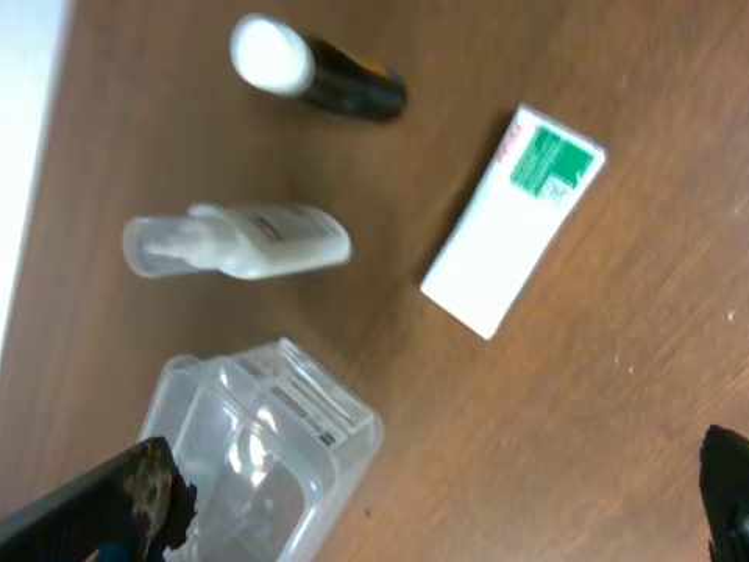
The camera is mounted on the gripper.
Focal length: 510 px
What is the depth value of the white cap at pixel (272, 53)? Close to 23.1 cm.
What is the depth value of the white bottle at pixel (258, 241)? Close to 28.0 cm.
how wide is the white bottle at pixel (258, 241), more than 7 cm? no
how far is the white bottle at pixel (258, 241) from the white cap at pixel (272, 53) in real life Straight line: 9.8 cm.
